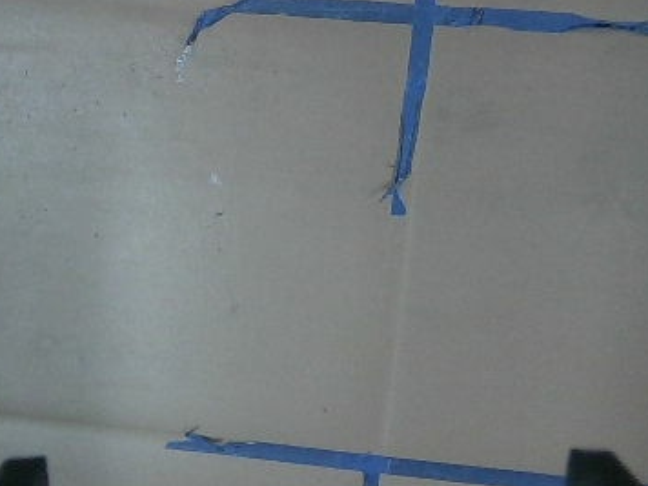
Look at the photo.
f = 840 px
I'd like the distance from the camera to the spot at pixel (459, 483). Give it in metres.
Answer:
Roughly 0.482 m.
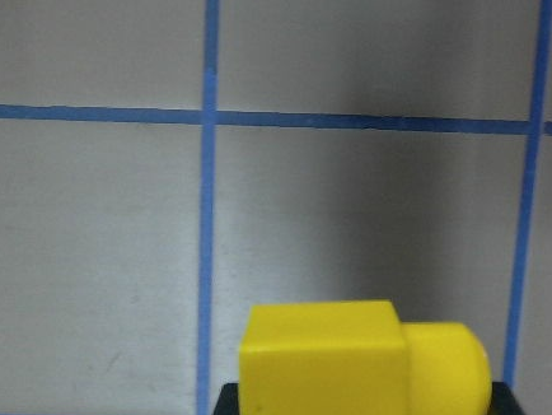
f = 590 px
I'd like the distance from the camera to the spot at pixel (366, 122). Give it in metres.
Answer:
Roughly 0.434 m.
